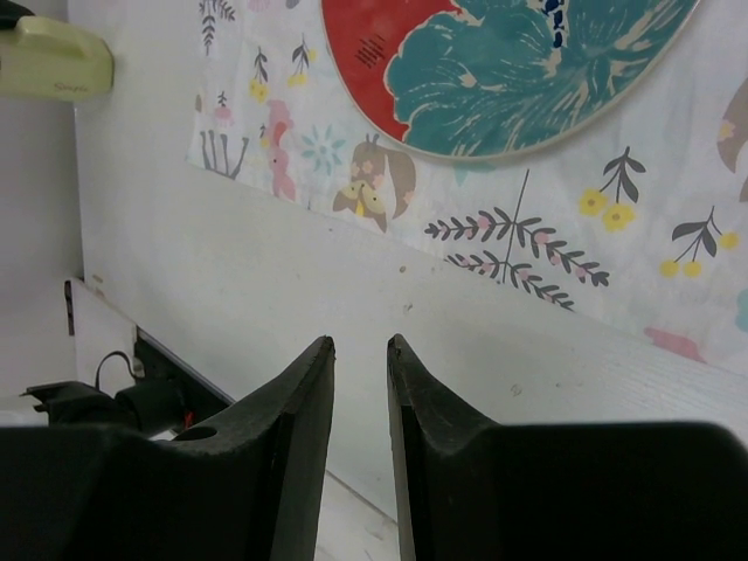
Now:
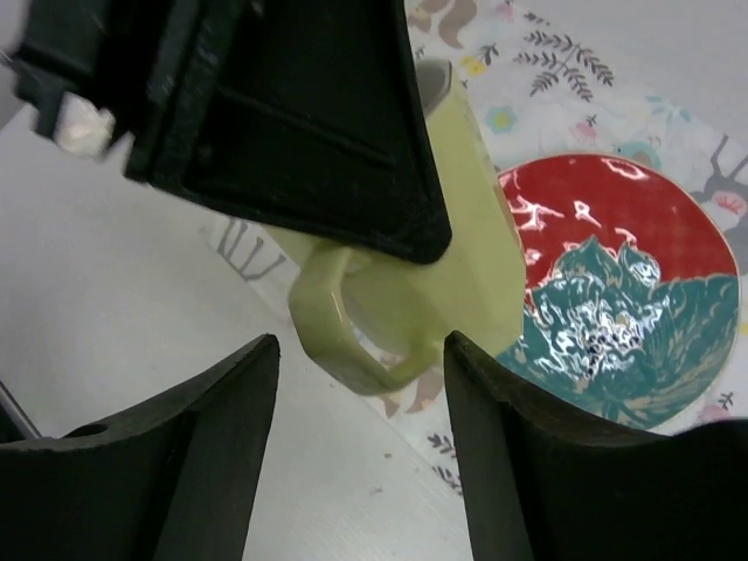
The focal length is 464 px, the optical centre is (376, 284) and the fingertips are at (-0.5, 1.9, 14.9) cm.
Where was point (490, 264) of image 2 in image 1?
out of view
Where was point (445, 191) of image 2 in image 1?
out of view
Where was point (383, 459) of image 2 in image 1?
[401, 275]
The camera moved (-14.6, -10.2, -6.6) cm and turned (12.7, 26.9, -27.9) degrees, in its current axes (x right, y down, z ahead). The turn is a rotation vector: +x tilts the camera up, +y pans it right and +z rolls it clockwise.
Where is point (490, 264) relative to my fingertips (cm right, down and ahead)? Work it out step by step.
Match in image 1: out of view, so can't triangulate
Estimated depth ≈ 16.5 cm
Right of the camera = (x − centre x) × depth ÷ focal length = (490 − 376) × 16.5 ÷ 464 = 4.1 cm
Down from the camera = (y − centre y) × depth ÷ focal length = (264 − 284) × 16.5 ÷ 464 = -0.7 cm
From the fingertips = (right, down, depth) − fingertips = (4.1, -0.7, 16.5) − (-0.5, 1.9, 14.9) = (4.6, -2.6, 1.6) cm
Between the fingers? no
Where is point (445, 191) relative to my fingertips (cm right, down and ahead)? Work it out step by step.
Match in image 1: out of view, so can't triangulate
Estimated depth ≈ 14.1 cm
Right of the camera = (x − centre x) × depth ÷ focal length = (445 − 376) × 14.1 ÷ 464 = 2.1 cm
Down from the camera = (y − centre y) × depth ÷ focal length = (191 − 284) × 14.1 ÷ 464 = -2.8 cm
From the fingertips = (right, down, depth) − fingertips = (2.1, -2.8, 14.1) − (-0.5, 1.9, 14.9) = (2.6, -4.7, -0.8) cm
Between the fingers? no
